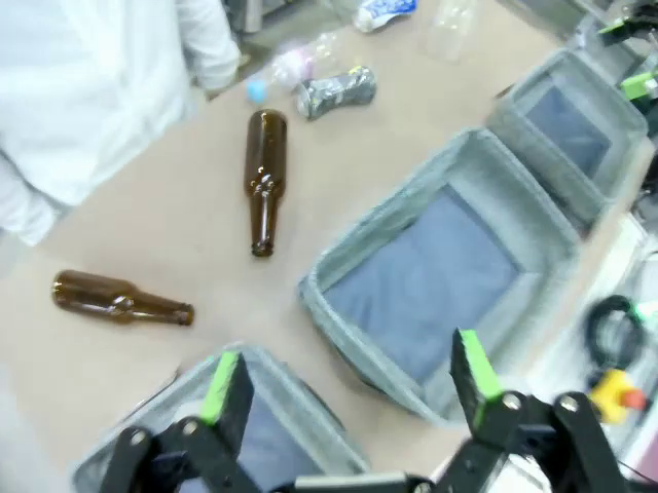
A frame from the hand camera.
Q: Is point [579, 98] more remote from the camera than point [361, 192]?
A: Yes
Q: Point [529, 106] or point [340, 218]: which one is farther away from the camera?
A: Point [529, 106]
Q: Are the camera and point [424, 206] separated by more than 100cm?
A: No
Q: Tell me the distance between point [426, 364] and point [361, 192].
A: 23.4cm
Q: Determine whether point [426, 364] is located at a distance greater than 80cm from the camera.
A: No
